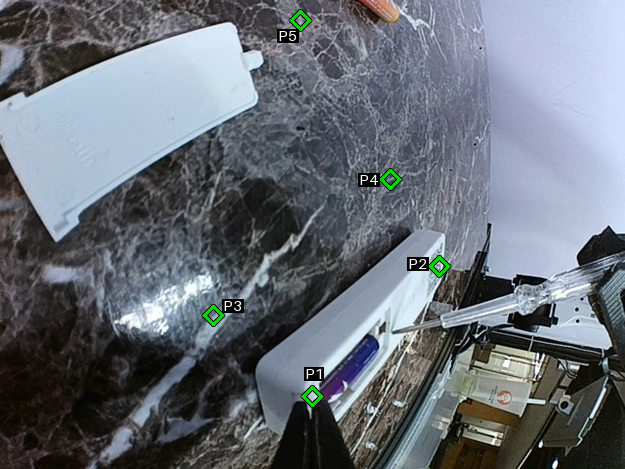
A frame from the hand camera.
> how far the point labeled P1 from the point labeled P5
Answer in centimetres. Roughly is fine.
12
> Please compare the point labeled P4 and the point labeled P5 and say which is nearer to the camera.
point labeled P5
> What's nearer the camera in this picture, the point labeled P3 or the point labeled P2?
point labeled P3
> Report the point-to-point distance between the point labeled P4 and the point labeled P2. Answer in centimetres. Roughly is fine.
7
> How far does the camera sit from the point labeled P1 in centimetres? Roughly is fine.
9
